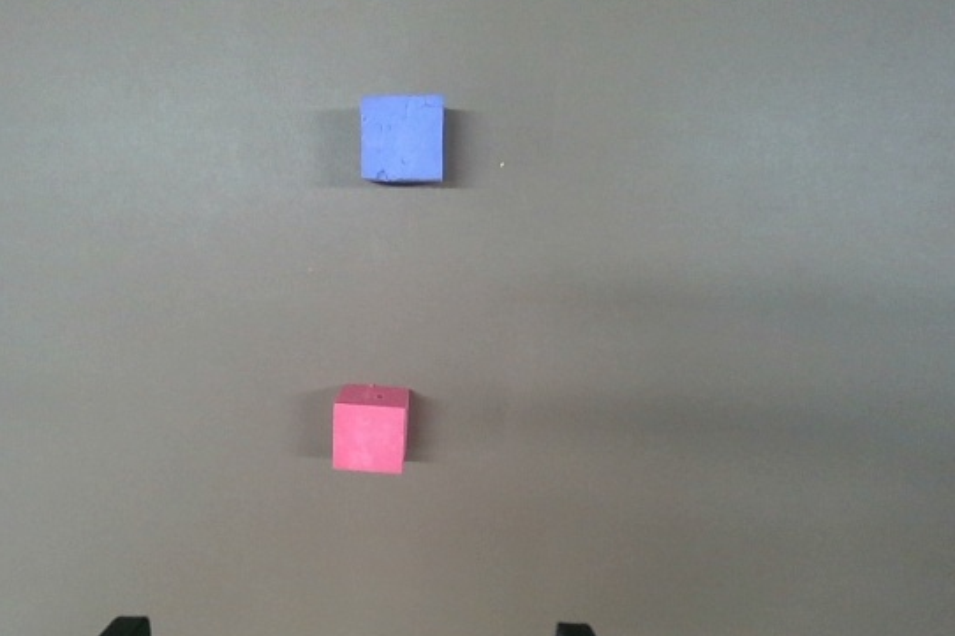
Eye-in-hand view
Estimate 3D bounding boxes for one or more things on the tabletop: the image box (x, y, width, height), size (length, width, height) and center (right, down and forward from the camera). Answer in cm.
- pink cube: [333, 384, 78, 90]; [6.7, 6.1, 5.9]; [-9.0, 9.0, 58.8] cm

